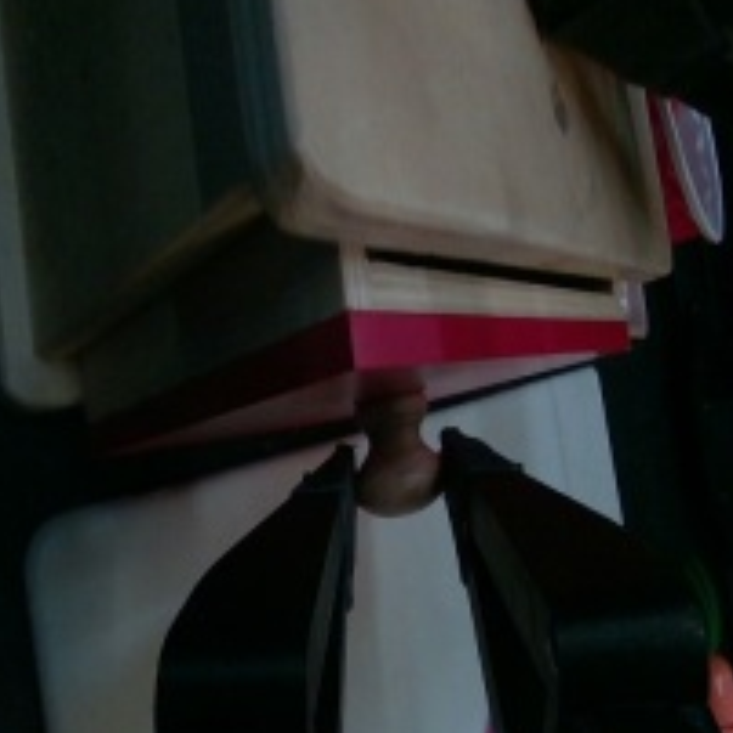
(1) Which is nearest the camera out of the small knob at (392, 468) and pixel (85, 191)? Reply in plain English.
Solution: Pretty sure it's pixel (85, 191).
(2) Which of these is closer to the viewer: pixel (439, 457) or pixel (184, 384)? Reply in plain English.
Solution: Pretty sure it's pixel (184, 384).
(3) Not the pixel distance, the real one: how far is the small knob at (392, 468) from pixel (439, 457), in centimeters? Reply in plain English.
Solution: Estimated: 1.3 centimetres.
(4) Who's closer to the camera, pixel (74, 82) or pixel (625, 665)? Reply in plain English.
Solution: pixel (625, 665)
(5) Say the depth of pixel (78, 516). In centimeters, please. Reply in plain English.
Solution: Roughly 11.8 centimetres from the viewpoint.
